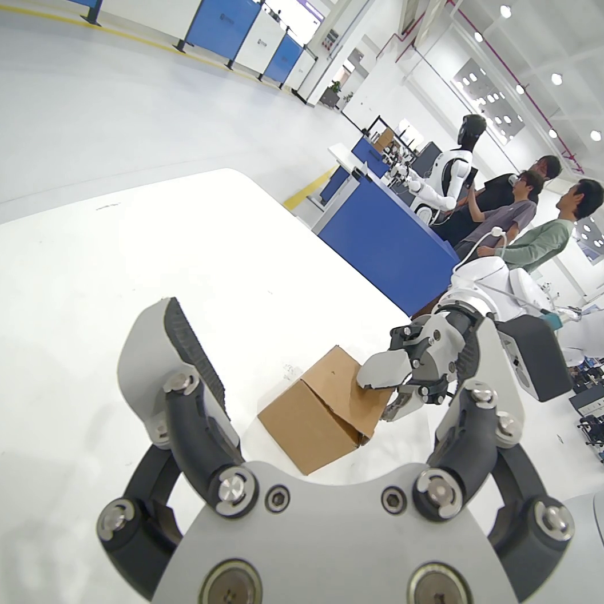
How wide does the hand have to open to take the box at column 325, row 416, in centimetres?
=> 10.0
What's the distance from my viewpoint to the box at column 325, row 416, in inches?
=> 9.7
